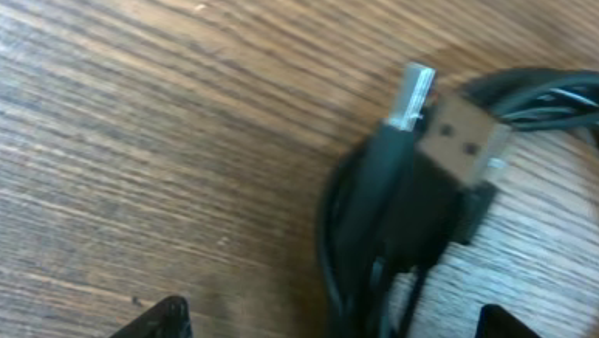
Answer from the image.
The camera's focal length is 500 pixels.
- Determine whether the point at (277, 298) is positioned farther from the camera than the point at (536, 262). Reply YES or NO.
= NO.
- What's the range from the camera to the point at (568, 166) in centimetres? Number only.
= 15
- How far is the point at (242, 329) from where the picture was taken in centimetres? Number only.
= 12
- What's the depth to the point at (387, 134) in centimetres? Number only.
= 9
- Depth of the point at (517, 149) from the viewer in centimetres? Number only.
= 14
